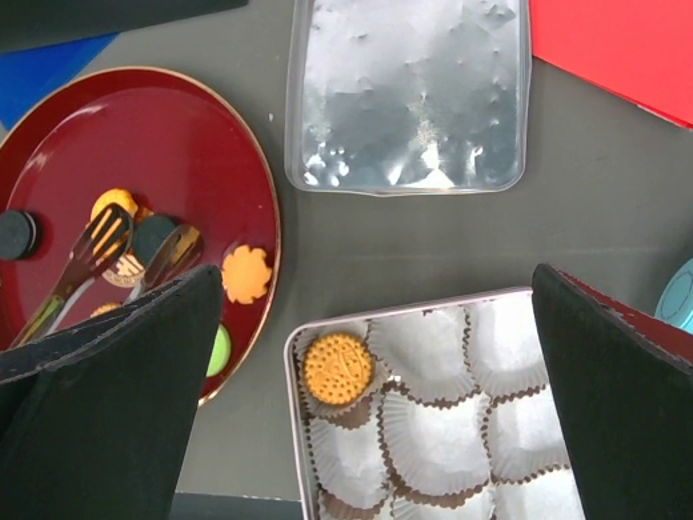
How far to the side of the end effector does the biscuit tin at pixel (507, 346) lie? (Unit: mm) 83 millimetres right
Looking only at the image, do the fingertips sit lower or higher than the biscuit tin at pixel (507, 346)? higher
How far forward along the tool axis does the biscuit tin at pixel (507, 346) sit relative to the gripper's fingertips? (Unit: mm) ~72 millimetres
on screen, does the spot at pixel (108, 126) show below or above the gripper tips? above
